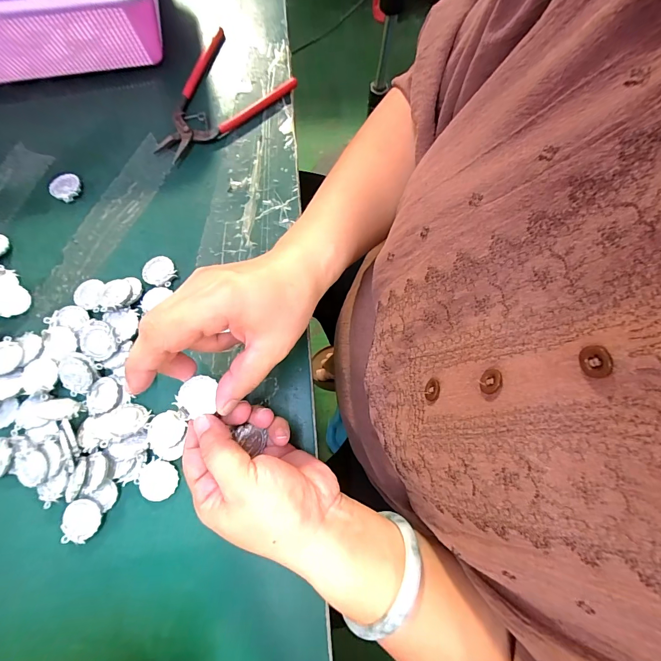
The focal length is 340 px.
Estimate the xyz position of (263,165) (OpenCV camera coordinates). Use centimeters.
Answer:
(-6.5, -16.0, 33.4)

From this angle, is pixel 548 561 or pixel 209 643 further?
pixel 209 643

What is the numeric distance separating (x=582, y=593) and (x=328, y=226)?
231mm

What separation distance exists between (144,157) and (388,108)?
23.3cm

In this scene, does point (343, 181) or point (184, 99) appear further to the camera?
point (184, 99)

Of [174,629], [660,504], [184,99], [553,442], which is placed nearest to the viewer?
[660,504]

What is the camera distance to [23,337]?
28.6 centimetres

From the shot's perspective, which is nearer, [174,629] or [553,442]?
[553,442]

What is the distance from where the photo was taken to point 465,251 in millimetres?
180

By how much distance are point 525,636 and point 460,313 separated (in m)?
0.163

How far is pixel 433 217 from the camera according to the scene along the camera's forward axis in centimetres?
19.5

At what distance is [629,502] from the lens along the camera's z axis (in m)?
0.121

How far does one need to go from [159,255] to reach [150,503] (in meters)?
0.202

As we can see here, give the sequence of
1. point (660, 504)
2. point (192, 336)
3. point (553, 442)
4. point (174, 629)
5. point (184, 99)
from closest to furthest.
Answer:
point (660, 504), point (553, 442), point (192, 336), point (174, 629), point (184, 99)

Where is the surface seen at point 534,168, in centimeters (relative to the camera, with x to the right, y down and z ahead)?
(9.2, -7.2, 15.4)

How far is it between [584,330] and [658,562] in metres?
0.083

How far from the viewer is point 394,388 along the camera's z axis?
0.744 ft

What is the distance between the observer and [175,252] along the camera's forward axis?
31.0 centimetres

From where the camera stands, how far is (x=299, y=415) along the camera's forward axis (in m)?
0.278

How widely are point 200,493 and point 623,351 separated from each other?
225 mm

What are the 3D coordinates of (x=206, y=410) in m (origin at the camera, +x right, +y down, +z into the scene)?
(-0.080, 0.052, 0.222)

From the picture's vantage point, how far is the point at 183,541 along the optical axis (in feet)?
0.828

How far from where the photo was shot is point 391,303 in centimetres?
22.9
